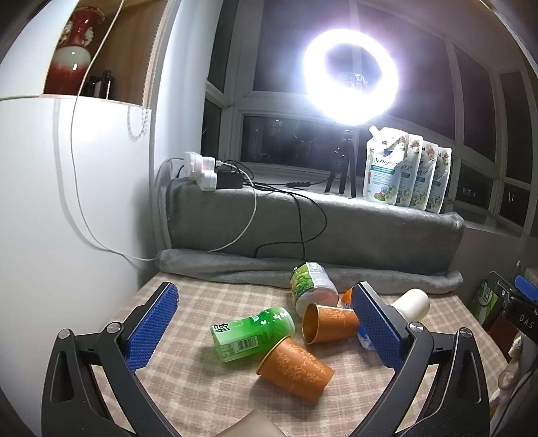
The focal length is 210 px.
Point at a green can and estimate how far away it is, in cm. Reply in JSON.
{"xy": [254, 333], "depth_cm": 26.3}
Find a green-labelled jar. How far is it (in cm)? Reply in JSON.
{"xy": [311, 286], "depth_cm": 33.9}
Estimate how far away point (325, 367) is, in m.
0.211
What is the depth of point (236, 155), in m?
1.180
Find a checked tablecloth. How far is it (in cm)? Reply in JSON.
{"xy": [202, 387], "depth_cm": 20.9}
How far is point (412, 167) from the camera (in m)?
0.494
